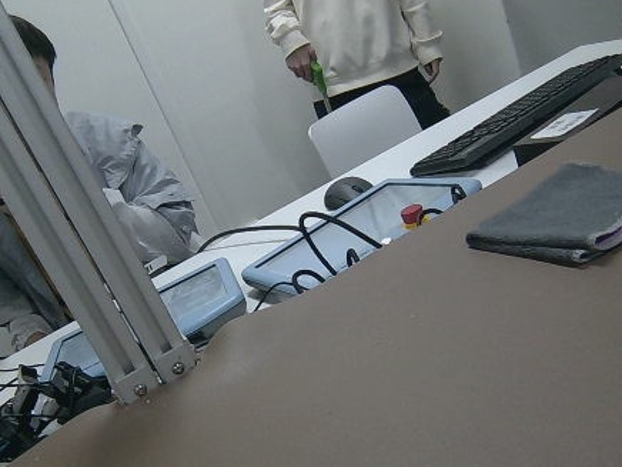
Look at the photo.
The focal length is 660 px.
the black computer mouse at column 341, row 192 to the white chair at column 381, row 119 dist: 85.4 cm
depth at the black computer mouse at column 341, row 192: 114.6 cm
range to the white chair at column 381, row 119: 191.0 cm
